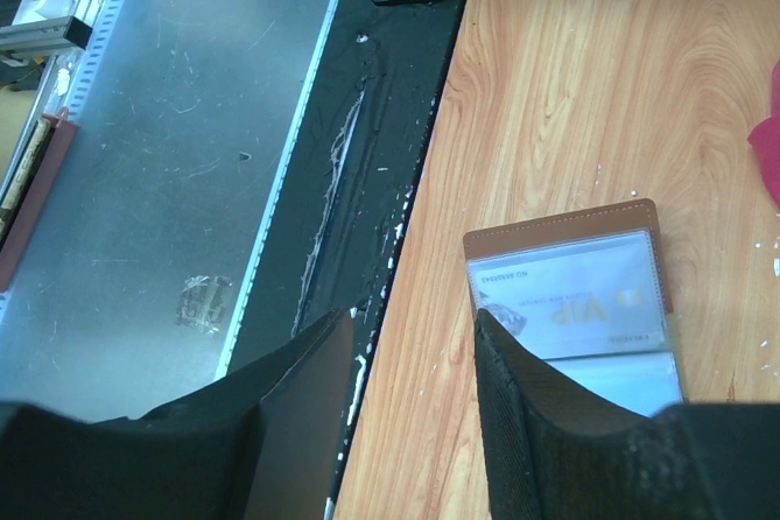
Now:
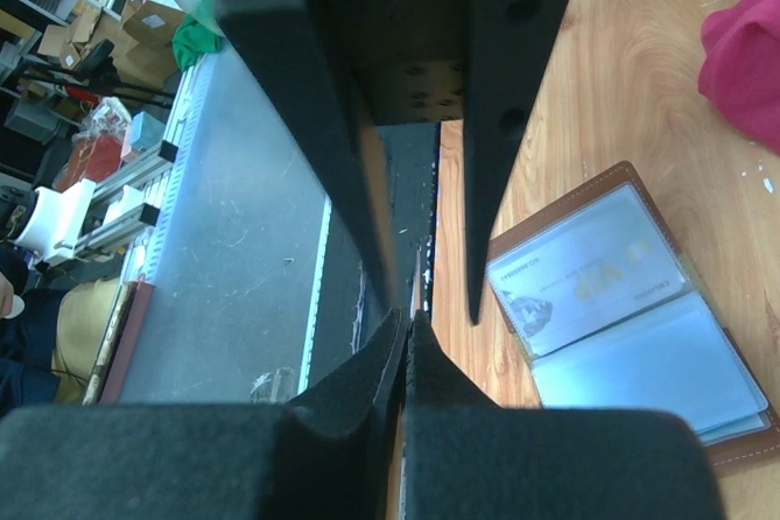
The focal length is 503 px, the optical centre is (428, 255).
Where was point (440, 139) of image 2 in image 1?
[447, 73]
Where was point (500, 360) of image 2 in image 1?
[456, 349]
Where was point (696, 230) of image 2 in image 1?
[690, 286]
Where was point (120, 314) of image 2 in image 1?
[34, 154]
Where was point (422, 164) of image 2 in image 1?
[420, 97]
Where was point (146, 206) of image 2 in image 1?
[74, 21]
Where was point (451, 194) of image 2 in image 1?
[446, 145]
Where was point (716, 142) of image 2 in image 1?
[742, 199]
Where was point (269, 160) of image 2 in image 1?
[239, 18]
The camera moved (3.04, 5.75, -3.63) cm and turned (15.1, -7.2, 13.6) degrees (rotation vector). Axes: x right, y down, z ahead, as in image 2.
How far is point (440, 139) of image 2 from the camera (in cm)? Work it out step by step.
Same point in image 1: (447, 73)
Lens distortion: small
Without the rotation = (447, 73) rotated by (-15.1, 7.2, -13.6) degrees = (482, 204)
Shift in y = 204 − 139 = 65 px
Pixels from centre = 204 − 255 = -51 px
Depth = (focal length × move down − pixels from centre × move ahead) ÷ shift = (503 × 5.75 − (-51) × (-3.63)) ÷ 65 = (2892.25 − 185.13) ÷ 65 = 2707.12 ÷ 65 = 41.6 cm
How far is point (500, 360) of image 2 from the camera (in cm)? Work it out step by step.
Same point in image 1: (456, 349)
Lens distortion: small
Without the rotation = (456, 349) rotated by (-15.1, 7.2, -13.6) degrees = (566, 480)
Shift in y = 480 − 360 = 120 px
Pixels from centre = 480 − 255 = 225 px
Depth = (focal length × move down − pixels from centre × move ahead) ÷ shift = (503 × 5.75 − 225 × (-3.63)) ÷ 120 = (2892.25 − (-816.75)) ÷ 120 = 3709 ÷ 120 = 30.9 cm
